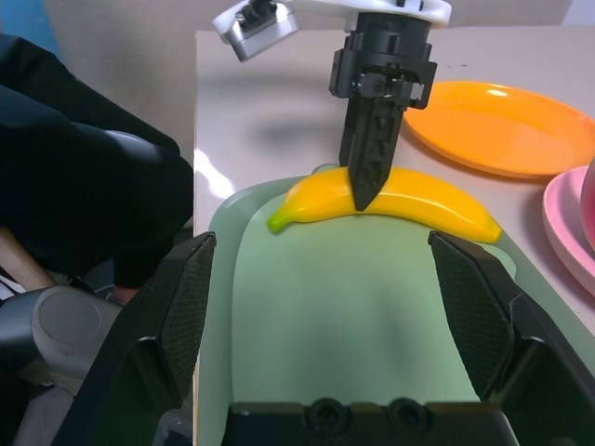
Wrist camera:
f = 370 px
Prompt: Guess how far the spot at <435, 375> is from the lens. (Unit: inches) Round it.
Response: 7

Prompt: Along the viewing direction, how far away is the spot at <181, 348>? (Unit: inches) Round it.
Response: 4

Prompt: At what distance from the camera does the spot at <274, 241> appear? (Unit: inches) Round it.
Response: 10

